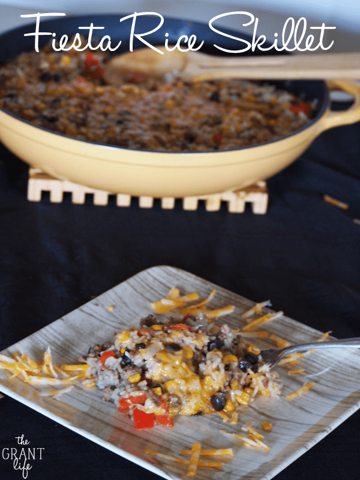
1. Let me know the depth of the serving of rice on plate.
approximately 453 millimetres
2. Before I go further, how long is the wooden trivet at x=146, y=202?
approximately 184 millimetres
3. So how far away from us is the wooden trivet at x=146, y=202 in this picture?
approximately 655 millimetres
4. Measure how far the wooden trivet at x=146, y=202 and the serving of rice on plate at x=179, y=366 are from each other.
approximately 226 millimetres
5. Roughly how long would you say the serving of rice on plate is?
approximately 105 millimetres
